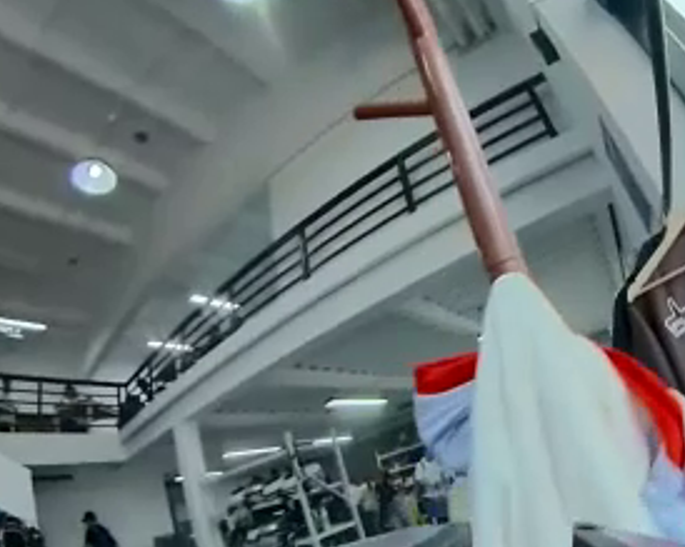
Question: camera to the spot at x=211, y=226 longer than camera to the spot at x=648, y=335? Answer yes or no.
Answer: yes

Question: Tell which is farther away: the spot at x=423, y=146 or the spot at x=661, y=6.
Answer: the spot at x=423, y=146

Question: What depth would a depth sensor at the camera report for the spot at x=463, y=61?
Answer: 11.6 feet

Question: Checking: how far is the spot at x=273, y=28 from my camera right now?
Answer: 14.7 feet

